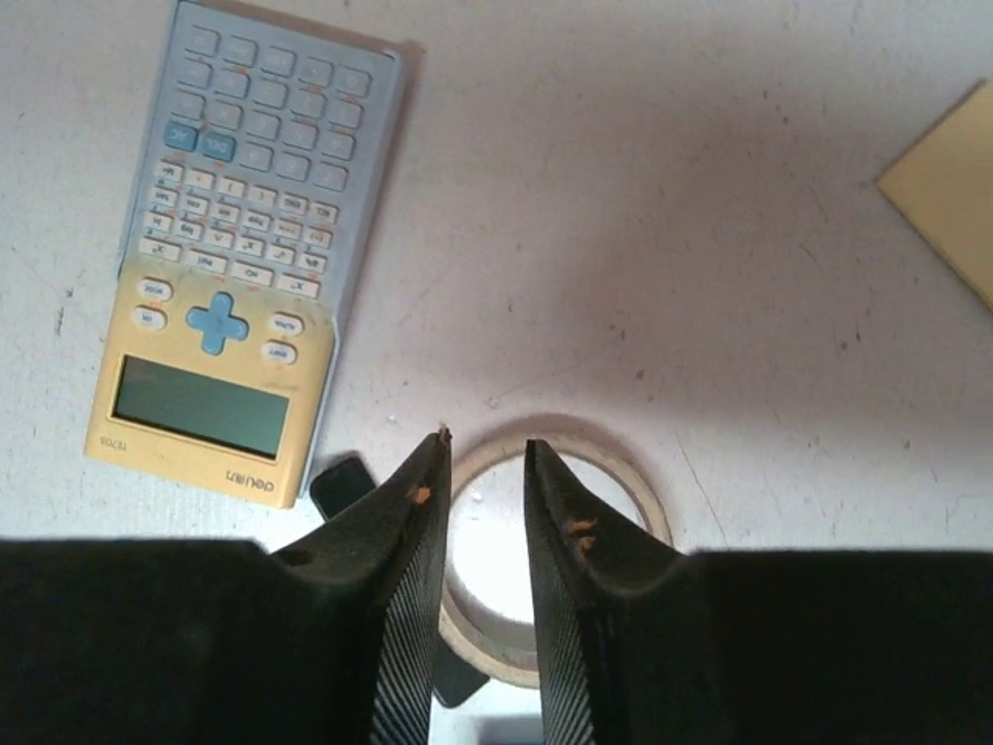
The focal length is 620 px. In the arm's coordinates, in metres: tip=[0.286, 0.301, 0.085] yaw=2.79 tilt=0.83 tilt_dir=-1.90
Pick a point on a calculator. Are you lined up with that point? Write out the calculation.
Calculator: pixel (273, 117)
Going straight down, the gripper lands at: (495, 415)
Gap right in the picture ≈ -0.075 m
Gap up in the picture ≈ 0.102 m
Picture right, in the arm's axes = (cos(yaw), sin(yaw)) = (cos(2.79), sin(2.79)) = (-0.939, 0.344)
Picture up, in the arm's axes = (-sin(yaw), cos(yaw)) = (-0.344, -0.939)
Move = gap right × picture right + gap up × picture up = -0.075 × (-0.939, 0.344) + 0.102 × (-0.344, -0.939) = (0.035, -0.122) m
Target = tip + move = (0.286, 0.301) + (0.035, -0.122) = (0.321, 0.179) m
Length of the move = √(0.035² + (-0.122)²) = 0.127 m
Lined up (within 0.02 m)? 0.127 ≥ 0.02, so no
